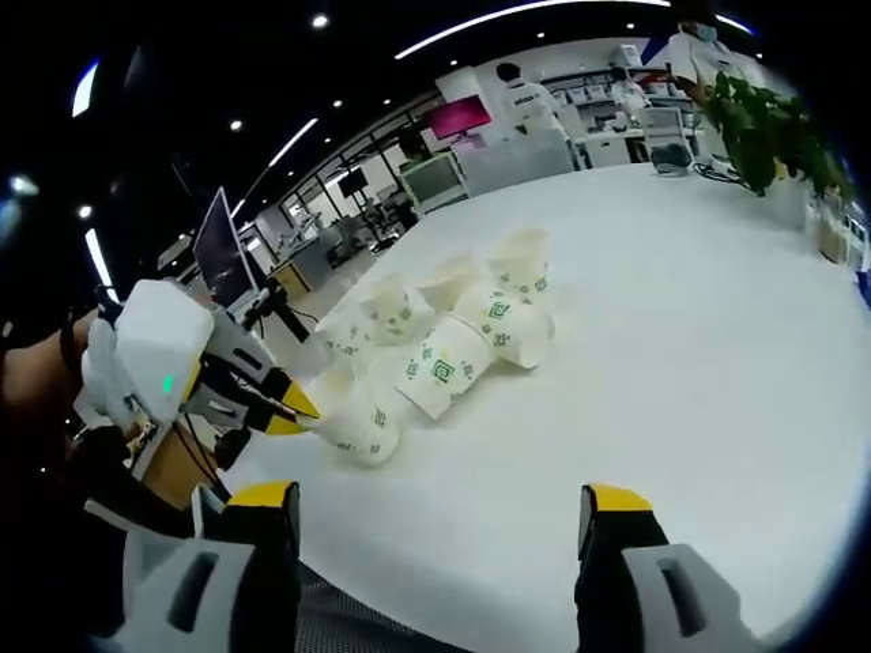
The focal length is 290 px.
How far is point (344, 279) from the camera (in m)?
4.010
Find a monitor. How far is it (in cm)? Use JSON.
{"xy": [464, 114], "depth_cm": 208.0}
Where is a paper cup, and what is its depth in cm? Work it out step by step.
Location: (455, 354)
Endpoints: (413, 403), (474, 328)
Apparent span = √((474 − 413)² + (403 − 328)²) = 97 px
Physical span ≈ 8.3 cm
Depth = focal length × physical span / apparent span = 290 × 8.3 / 97 = 24.8 cm
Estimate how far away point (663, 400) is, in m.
0.168
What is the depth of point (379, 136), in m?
4.155
